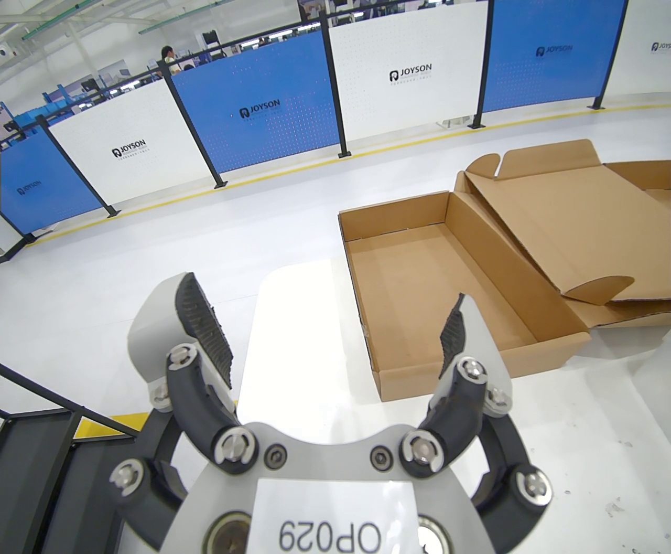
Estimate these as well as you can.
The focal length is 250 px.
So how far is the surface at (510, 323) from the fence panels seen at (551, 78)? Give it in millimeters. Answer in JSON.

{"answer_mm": 3618}

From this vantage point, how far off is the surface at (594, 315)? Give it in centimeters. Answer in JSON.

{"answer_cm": 24}

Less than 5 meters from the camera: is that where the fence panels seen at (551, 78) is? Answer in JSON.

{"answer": true}

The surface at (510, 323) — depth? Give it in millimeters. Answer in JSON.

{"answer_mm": 322}

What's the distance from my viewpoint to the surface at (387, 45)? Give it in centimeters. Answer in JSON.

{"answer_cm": 212}

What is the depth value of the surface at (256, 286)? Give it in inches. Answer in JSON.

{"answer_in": 60}

